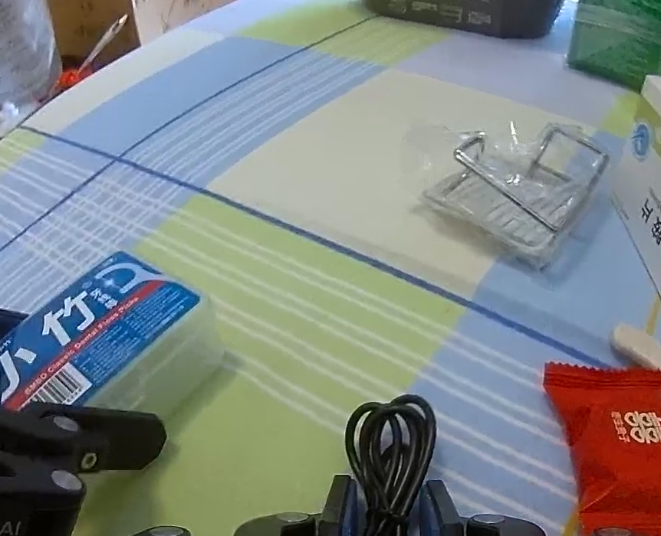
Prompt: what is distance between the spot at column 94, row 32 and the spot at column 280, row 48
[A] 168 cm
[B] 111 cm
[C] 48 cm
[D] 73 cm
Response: D

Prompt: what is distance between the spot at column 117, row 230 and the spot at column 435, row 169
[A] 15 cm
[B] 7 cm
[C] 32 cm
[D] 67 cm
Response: A

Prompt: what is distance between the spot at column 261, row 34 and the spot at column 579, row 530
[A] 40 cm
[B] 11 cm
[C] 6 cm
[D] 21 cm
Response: A

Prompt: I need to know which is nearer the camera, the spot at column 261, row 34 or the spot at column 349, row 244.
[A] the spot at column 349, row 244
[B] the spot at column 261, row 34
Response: A

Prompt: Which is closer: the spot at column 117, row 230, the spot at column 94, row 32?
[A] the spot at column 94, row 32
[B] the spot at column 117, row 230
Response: B

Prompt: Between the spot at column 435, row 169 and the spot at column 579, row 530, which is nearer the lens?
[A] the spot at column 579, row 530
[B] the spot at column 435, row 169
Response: A

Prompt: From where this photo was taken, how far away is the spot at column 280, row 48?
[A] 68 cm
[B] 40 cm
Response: B

